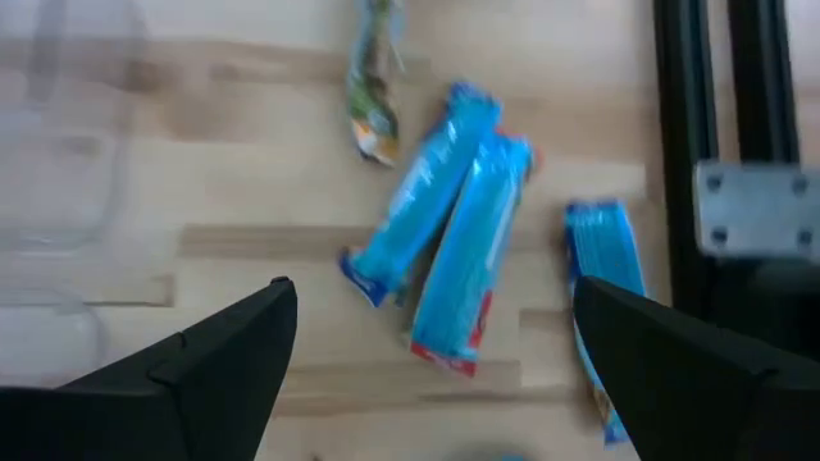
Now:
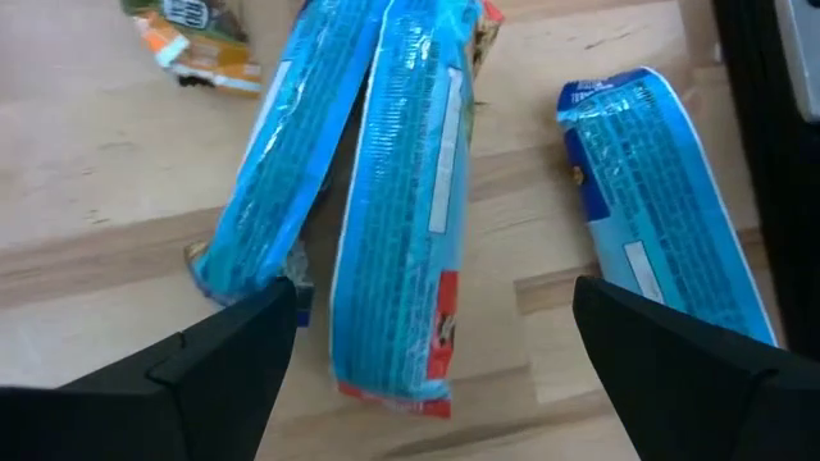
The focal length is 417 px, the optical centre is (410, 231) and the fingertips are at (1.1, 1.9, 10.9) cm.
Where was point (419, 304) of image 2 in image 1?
[473, 303]
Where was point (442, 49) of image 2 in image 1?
[510, 173]
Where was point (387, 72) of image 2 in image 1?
[478, 179]
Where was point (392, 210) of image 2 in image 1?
[468, 249]
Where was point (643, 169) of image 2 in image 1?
[605, 258]
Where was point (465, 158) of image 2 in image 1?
[509, 230]
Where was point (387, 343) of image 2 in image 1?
[450, 322]
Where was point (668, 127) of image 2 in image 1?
[621, 238]
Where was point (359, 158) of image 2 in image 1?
[453, 220]
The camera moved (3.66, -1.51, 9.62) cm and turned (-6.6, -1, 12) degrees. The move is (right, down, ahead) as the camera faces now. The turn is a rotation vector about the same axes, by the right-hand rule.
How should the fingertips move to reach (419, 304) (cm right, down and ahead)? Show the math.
Match in image 1: (473, 303)
Lens distortion: small
Without the rotation = (473, 303) rotated by (6.6, 1, -12) degrees = (488, 240)
Parallax in x = 488 − 419 = 69 px
Pixels from centre = 488 − 410 = 78 px
Depth = (focal length × move right − pixels from centre × move ahead) ÷ parallax = (417 × 3.66 − 78 × 9.62) ÷ 69 = (1526.22 − 750.36) ÷ 69 = 775.86 ÷ 69 = 11.2 cm
Right of the camera = (x − centre x) × depth ÷ focal length = (419 − 410) × 11.2 ÷ 417 = 0.2 cm
Down from the camera = (y − centre y) × depth ÷ focal length = (304 − 231) × 11.2 ÷ 417 = 2.0 cm
From the fingertips = (right, down, depth) − fingertips = (0.2, 2.0, 11.2) − (1.1, 1.9, 10.9) = (-0.9, 0.1, 0.3) cm
Is that point where the fingertips would close? yes
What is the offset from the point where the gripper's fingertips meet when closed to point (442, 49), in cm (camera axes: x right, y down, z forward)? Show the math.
Match in image 1: (510, 173)
Lens distortion: small
Without the rotation = (510, 173) rotated by (6.6, 1, -12) degrees = (501, 102)
Parallax in x = 501 − 442 = 59 px
Pixels from centre = 501 − 410 = 91 px
Depth = (focal length × move right − pixels from centre × move ahead) ÷ parallax = (417 × 3.66 − 91 × 9.62) ÷ 59 = (1526.22 − 875.42) ÷ 59 = 650.8 ÷ 59 = 11.0 cm
Right of the camera = (x − centre x) × depth ÷ focal length = (442 − 410) × 11.0 ÷ 417 = 0.8 cm
Down from the camera = (y − centre y) × depth ÷ focal length = (49 − 231) × 11.0 ÷ 417 = -4.8 cm
From the fingertips = (right, down, depth) − fingertips = (0.8, -4.8, 11.0) − (1.1, 1.9, 10.9) = (-0.3, -6.7, 0.1) cm
Is that point where the fingertips would close? no
